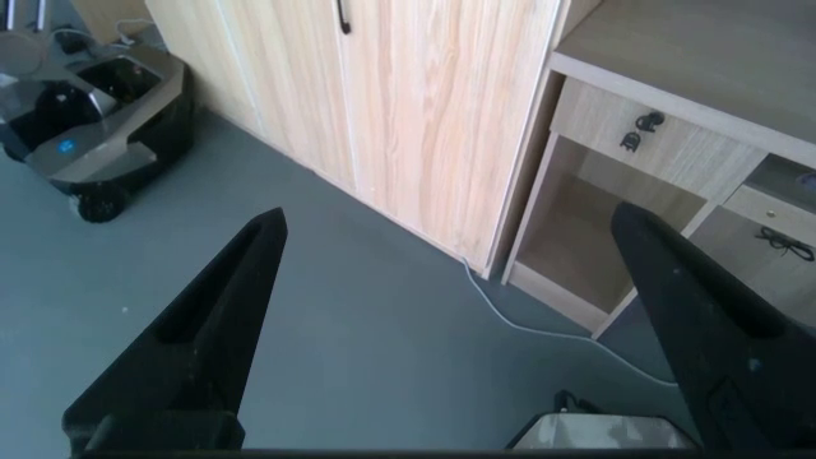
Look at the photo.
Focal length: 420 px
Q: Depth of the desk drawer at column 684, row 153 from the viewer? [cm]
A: 65.1 centimetres.
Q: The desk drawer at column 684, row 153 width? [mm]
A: 98 millimetres.
